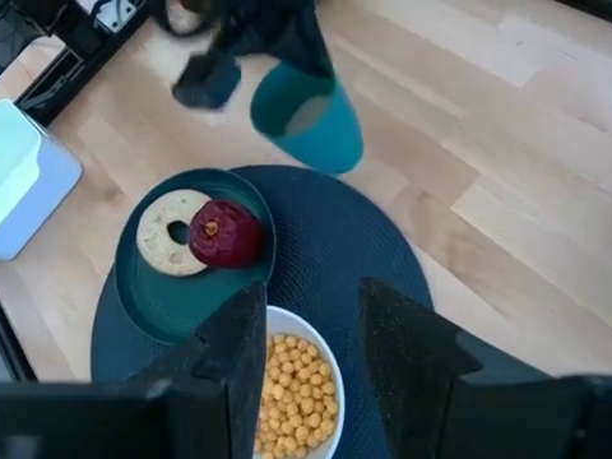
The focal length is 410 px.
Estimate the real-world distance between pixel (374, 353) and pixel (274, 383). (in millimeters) 304 millimeters.
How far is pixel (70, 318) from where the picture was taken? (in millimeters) 500 millimeters.
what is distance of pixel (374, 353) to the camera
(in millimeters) 93 millimeters.
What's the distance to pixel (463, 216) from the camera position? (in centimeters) 41.1 centimeters.
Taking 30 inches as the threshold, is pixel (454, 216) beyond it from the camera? No.
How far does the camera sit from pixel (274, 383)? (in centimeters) 37.3 centimeters.
